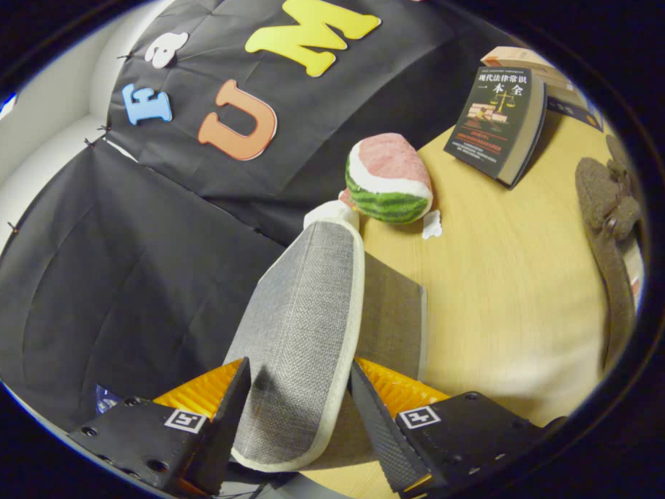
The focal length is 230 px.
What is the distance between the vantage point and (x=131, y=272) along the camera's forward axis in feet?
2.28

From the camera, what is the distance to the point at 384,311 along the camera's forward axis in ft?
0.71

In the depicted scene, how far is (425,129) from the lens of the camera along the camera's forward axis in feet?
1.84

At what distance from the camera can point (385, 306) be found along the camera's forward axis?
8.69 inches

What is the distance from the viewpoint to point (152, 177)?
0.82m

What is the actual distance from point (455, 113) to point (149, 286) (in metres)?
1.30

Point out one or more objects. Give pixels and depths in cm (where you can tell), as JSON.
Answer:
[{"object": "dark book", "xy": [496, 124]}, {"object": "wooden table", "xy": [506, 295]}, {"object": "small white scrap", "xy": [431, 224], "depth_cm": 39.5}, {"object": "toy watermelon slice", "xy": [390, 179], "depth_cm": 35.9}, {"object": "darker inner panel", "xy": [388, 316], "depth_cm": 21.8}, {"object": "brown fuzzy shoe", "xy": [611, 207]}]

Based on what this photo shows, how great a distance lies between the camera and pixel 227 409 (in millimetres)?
68

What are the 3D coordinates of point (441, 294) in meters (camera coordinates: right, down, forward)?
(0.154, 0.070, 0.295)

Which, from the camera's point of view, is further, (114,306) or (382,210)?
(114,306)

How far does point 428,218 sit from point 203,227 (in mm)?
897

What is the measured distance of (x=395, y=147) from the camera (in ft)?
1.32

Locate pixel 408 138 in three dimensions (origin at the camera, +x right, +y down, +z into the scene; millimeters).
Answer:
(239, -379, 598)

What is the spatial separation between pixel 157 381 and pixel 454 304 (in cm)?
111.4

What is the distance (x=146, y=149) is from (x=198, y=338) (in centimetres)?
106.2

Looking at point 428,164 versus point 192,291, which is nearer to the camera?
point 428,164

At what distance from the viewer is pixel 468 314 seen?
23.7cm

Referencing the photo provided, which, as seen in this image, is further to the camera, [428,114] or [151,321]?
[151,321]
